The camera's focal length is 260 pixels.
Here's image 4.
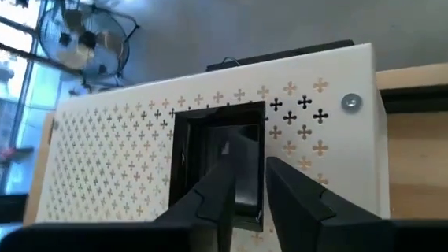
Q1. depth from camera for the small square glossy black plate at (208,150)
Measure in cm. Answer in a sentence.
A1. The z-distance from the camera to the small square glossy black plate at (208,150) is 14.9 cm.

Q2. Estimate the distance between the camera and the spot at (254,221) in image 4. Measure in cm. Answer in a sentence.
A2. The camera is separated from the spot at (254,221) in image 4 by 12.6 cm.

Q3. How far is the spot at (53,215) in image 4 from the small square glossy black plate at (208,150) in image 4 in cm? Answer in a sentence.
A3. Measured in 3D, the distance from the spot at (53,215) in image 4 to the small square glossy black plate at (208,150) in image 4 is 20.9 cm.

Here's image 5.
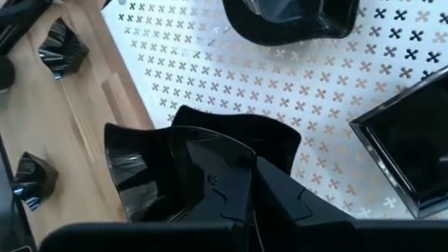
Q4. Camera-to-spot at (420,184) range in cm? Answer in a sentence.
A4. The spot at (420,184) lies at roughly 13.8 cm from the camera.

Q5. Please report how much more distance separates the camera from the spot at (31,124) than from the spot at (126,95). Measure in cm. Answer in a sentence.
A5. With the spot at (126,95) set to zero depth, the spot at (31,124) sits at 10.4 cm.

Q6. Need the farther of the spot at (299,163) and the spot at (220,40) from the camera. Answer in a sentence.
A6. Looking at the spot at (299,163) and the spot at (220,40), the one further back is the spot at (220,40).

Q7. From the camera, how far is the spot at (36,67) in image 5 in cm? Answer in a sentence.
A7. The spot at (36,67) in image 5 has a depth from the camera of 53.7 cm.

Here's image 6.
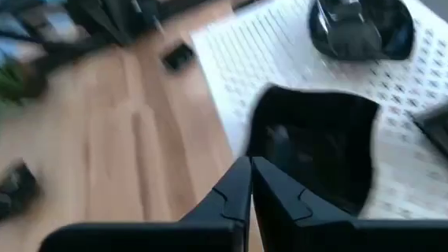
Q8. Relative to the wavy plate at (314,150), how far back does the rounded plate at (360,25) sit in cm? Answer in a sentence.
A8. Seen from the camera, the rounded plate at (360,25) lies further off than the wavy plate at (314,150) by about 3.5 cm.

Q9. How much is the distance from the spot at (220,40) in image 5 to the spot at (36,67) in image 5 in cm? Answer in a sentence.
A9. The distance of the spot at (220,40) in image 5 from the spot at (36,67) in image 5 is about 51.6 cm.

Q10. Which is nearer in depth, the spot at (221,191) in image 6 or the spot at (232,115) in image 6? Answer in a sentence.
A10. Comparing the spot at (221,191) in image 6 with the spot at (232,115) in image 6, the nearer to the camera is the spot at (221,191) in image 6.

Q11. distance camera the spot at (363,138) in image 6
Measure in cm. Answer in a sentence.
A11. The depth of the spot at (363,138) in image 6 is 17.1 cm.

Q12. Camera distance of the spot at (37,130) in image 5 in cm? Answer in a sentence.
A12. Looking through the camera, the spot at (37,130) in image 5 is about 53.4 cm away.

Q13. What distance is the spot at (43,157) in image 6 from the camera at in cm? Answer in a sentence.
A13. Judging by eye, the spot at (43,157) in image 6 is 49.7 cm from the camera.

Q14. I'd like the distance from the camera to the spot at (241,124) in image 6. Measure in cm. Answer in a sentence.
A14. From the lens, the spot at (241,124) in image 6 is about 23.8 cm away.

